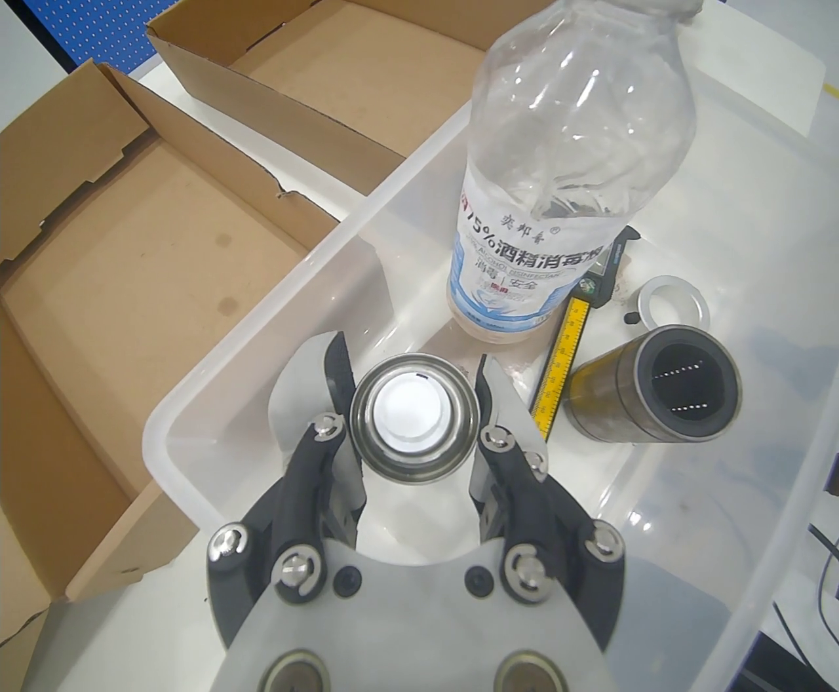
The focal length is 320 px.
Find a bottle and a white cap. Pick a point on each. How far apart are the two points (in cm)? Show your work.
Bottle: pixel (584, 118), depth ≈ 7.4 cm
White cap: pixel (411, 409), depth ≈ 10.1 cm
Offset in the image plane ≈ 8.7 cm
Depth offset = 10.1 - 7.4 = 2.7 cm
Total distance = √(offset in the image plane² + depth offset²) = √(8.7² + 2.7²) = 9.1 cm
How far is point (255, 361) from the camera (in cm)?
12.4
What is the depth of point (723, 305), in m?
0.209
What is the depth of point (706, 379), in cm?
13.4
